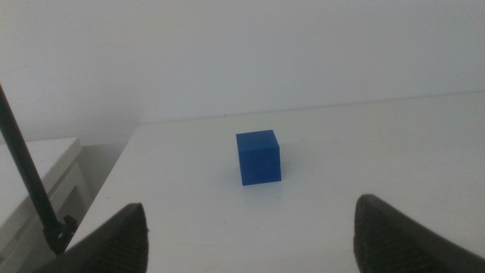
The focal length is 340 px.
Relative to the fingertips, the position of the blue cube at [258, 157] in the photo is higher.
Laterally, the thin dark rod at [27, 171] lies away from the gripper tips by 26 cm left.
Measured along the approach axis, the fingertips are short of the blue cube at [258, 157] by 28 cm.
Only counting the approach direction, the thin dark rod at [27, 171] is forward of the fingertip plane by 27 cm.
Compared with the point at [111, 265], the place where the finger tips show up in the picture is higher.
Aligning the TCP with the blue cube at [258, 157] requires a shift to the right.
